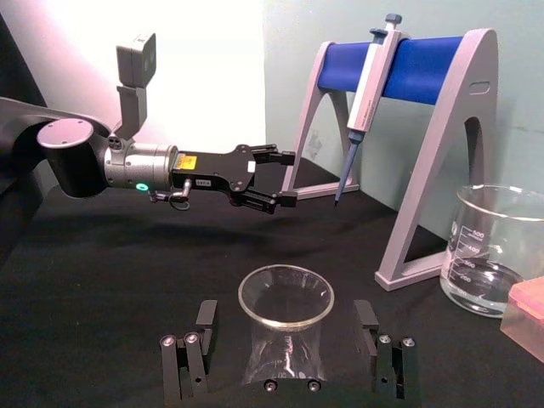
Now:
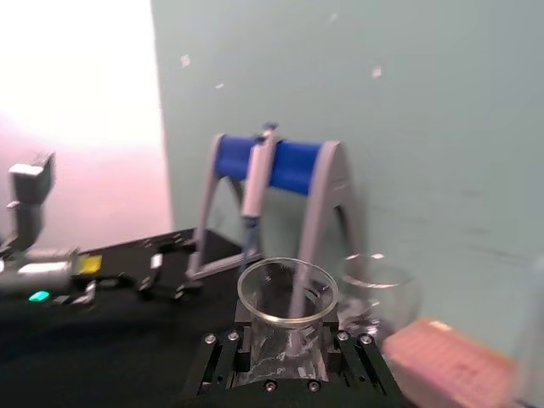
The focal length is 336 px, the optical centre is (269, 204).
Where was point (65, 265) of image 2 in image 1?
[164, 160]
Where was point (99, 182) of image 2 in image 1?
[200, 103]
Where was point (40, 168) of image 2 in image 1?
[143, 44]
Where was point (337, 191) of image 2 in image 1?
[476, 98]
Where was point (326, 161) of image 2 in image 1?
[468, 54]
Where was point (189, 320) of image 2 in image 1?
[278, 236]
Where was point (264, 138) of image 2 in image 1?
[385, 35]
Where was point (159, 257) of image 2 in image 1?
[253, 164]
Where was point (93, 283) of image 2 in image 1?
[189, 181]
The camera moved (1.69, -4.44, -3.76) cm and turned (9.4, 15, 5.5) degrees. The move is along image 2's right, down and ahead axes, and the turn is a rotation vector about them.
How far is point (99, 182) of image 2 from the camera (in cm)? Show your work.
Same point in image 1: (200, 103)
Lens distortion: small
With the camera's turn undone = (200, 103) rotated by (-9.4, -15, -5.5) degrees = (97, 166)
Shift in y = 166 − 182 = -16 px
Pixels from centre = 166 − 204 = -38 px
Depth = (focal length × move down − pixels from centre × move ahead) / shift = (336 × (-4.44) − (-38) × (-3.76)) / (-16) = (-1491.84 − 142.88) / (-16) = -1634.72 / (-16) = 102.2 cm
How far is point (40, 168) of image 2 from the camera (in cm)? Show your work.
Same point in image 1: (143, 44)
Lens distortion: small
With the camera's turn undone = (143, 44) rotated by (-9.4, -15, -5.5) degrees = (27, 107)
Shift in y = 107 − 168 = -61 px
Pixels from centre = 107 − 204 = -97 px
Depth = (focal length × move down − pixels from centre × move ahead) / shift = (336 × (-4.44) − (-97) × (-3.76)) / (-61) = (-1491.84 − 364.72) / (-61) = -1856.56 / (-61) = 30.4 cm
